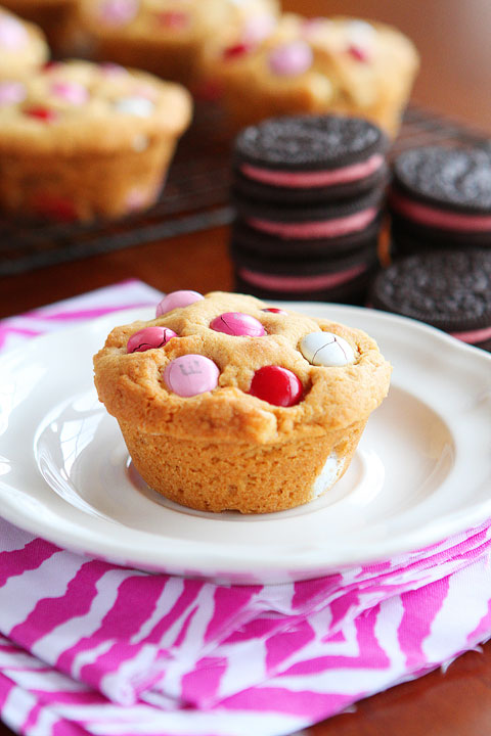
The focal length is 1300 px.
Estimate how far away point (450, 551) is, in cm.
30.7
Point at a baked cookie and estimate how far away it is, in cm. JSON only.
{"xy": [239, 400], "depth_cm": 29.9}
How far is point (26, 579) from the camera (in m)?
0.30
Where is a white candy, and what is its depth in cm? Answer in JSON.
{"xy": [326, 350], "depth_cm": 31.7}
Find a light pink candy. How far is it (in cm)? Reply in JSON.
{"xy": [191, 375], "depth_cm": 30.5}
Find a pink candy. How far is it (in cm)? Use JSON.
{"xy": [237, 325], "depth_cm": 32.4}
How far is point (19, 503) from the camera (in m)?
0.29
